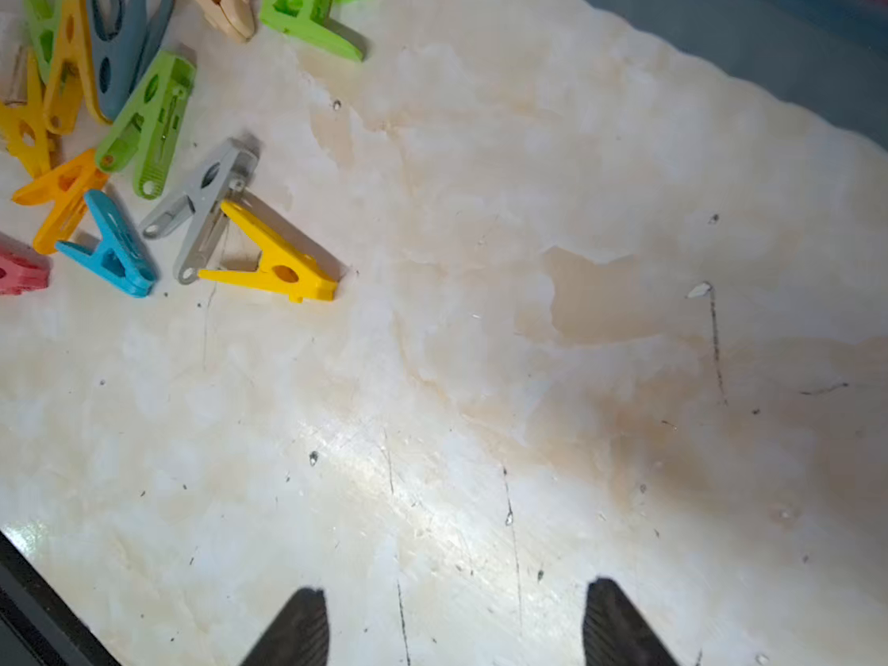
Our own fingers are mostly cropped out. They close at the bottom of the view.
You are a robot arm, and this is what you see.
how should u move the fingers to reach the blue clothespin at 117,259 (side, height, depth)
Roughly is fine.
Left 150mm, up 5mm, forward 155mm.
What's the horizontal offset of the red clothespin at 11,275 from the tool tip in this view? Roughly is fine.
Left 203mm.
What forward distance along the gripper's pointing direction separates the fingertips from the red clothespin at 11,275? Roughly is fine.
Approx. 159mm.
